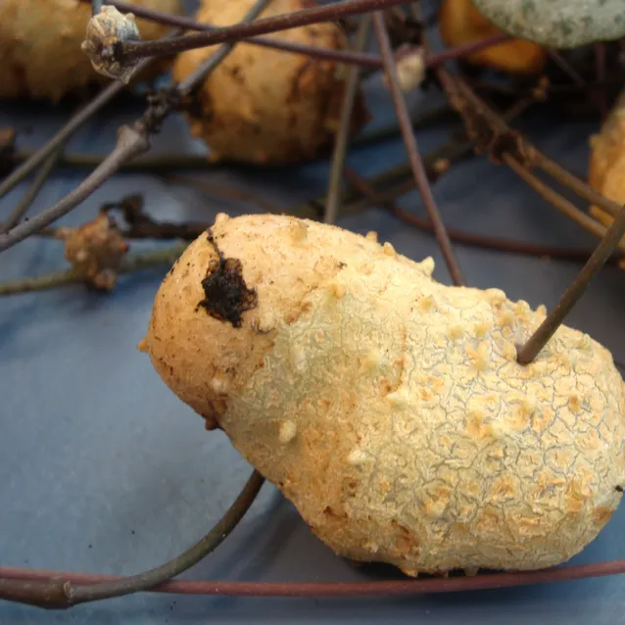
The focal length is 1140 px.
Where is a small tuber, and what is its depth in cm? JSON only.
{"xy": [394, 399], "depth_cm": 6.4}
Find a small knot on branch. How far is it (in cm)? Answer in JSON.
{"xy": [111, 43], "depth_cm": 6.7}
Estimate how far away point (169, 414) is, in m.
0.083
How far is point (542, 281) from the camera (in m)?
0.090
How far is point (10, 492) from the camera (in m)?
0.079
